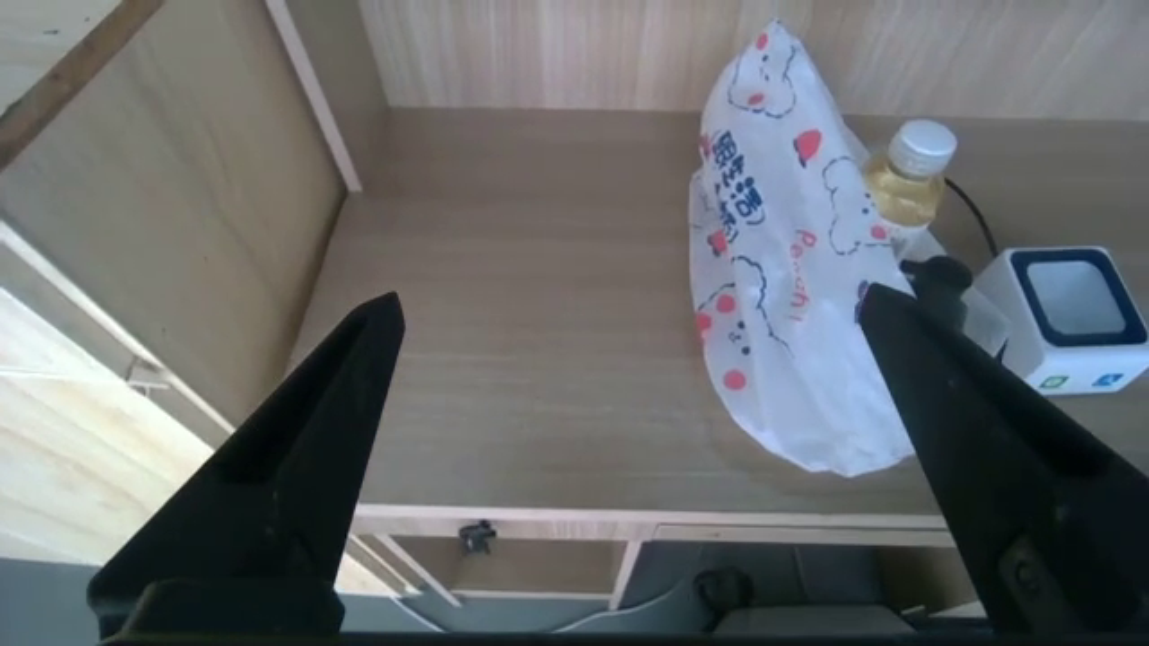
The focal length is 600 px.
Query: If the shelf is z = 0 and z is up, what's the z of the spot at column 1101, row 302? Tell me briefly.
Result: It's 2.2 inches up.
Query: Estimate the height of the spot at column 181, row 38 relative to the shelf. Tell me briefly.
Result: It's 8.4 inches up.
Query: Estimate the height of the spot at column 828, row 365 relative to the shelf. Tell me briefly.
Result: It's 3.0 inches up.
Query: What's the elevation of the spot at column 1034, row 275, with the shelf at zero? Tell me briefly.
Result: It's 2.4 inches up.
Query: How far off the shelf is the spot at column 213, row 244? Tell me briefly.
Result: It's 4.2 inches up.
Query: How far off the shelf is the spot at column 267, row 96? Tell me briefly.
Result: Its height is 5.3 inches.
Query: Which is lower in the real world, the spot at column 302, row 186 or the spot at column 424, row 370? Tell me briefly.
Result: It's the spot at column 424, row 370.
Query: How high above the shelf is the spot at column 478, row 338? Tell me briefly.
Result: It's 0.0 inches up.
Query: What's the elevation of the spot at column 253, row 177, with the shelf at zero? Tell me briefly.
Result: It's 4.2 inches up.
